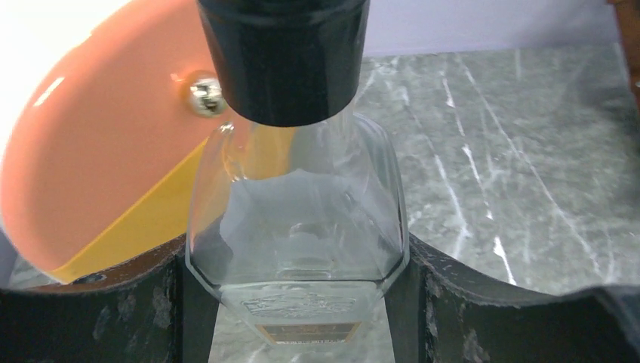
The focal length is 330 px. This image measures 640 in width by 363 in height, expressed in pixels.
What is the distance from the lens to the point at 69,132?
12.4 centimetres

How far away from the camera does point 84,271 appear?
0.168 meters

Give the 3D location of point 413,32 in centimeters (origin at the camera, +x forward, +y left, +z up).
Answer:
(43.5, -12.7, 20.3)

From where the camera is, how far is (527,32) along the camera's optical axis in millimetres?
451

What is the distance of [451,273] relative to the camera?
83mm

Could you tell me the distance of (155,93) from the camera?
0.145 meters

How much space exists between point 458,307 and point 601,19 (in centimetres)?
58.0

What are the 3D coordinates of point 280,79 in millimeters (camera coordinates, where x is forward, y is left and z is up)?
(70, 8, 22)

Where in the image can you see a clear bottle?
[298,219]

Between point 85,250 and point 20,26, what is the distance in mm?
101

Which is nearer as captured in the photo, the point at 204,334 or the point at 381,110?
the point at 204,334

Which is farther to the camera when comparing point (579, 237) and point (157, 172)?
point (579, 237)

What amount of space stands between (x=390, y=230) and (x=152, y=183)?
13.1 cm

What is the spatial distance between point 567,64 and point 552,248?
28.3 centimetres

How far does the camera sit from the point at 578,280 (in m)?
0.326

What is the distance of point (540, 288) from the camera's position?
1.058 ft

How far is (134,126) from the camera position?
0.145 metres

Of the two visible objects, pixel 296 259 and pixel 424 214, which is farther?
pixel 424 214
